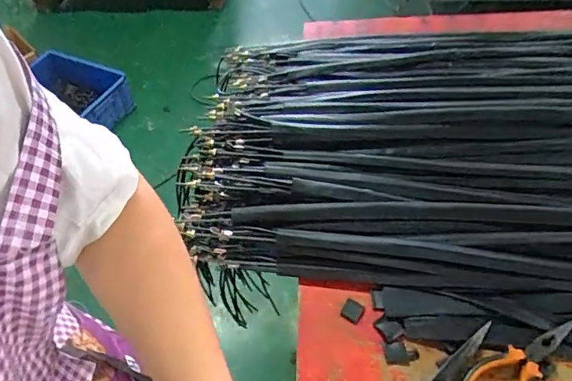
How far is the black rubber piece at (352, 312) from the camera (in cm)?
58.1
